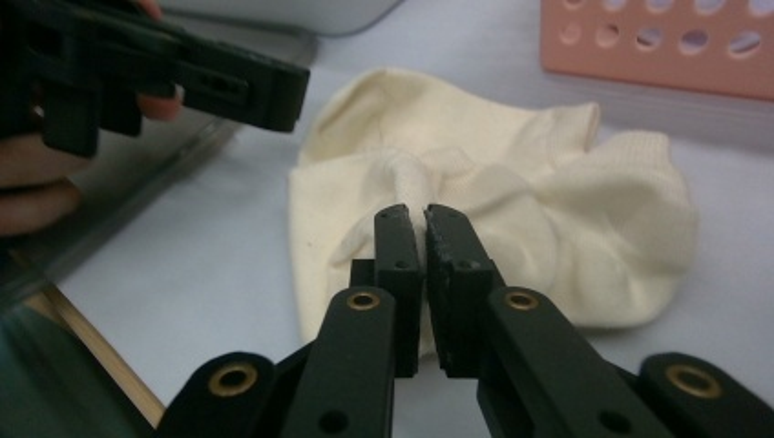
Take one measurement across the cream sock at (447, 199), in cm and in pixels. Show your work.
Real size ≈ 11.6 cm
Edge pixels: (289, 207), (687, 189)
Size in the image = √((687 - 289)² + (207 - 189)²) = 398 px
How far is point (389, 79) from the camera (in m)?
0.169
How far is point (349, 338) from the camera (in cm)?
6.0
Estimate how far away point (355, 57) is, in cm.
24.7
